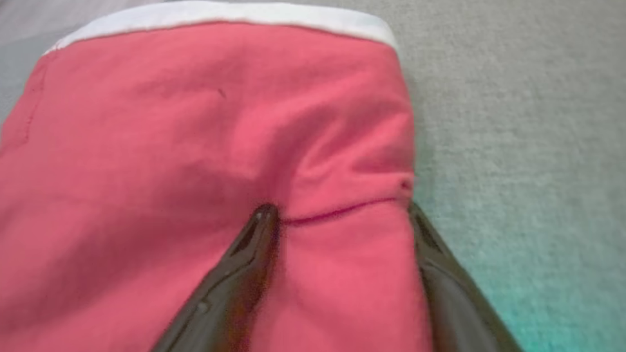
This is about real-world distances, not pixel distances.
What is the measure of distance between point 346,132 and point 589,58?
106 mm

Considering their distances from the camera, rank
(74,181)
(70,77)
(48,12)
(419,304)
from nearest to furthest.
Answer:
(419,304) < (74,181) < (70,77) < (48,12)

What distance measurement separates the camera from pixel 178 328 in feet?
0.219

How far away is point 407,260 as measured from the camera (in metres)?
0.079

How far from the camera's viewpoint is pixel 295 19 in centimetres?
11.5

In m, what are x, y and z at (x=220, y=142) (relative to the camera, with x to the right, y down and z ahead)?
(-0.028, -0.010, 0.098)

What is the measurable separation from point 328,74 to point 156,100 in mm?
54

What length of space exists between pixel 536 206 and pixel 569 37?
0.086 meters

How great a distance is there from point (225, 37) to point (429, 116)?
0.077 metres

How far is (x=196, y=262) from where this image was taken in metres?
0.089

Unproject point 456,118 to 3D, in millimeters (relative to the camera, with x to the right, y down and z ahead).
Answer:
(53, -21, 115)

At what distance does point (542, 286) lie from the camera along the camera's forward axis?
79 mm

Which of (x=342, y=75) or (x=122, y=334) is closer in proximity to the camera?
(x=122, y=334)

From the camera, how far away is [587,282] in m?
0.077

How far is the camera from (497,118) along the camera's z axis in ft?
0.364

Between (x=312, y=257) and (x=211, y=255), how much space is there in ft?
0.094

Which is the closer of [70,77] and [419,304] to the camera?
[419,304]

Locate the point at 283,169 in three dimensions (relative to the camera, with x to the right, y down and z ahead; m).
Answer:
(-0.009, -0.002, 0.097)

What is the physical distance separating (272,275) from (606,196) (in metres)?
0.101

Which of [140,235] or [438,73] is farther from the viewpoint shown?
[438,73]

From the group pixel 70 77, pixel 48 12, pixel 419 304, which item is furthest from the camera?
pixel 48 12

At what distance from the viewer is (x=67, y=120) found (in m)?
0.107

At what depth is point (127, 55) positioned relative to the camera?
0.379ft
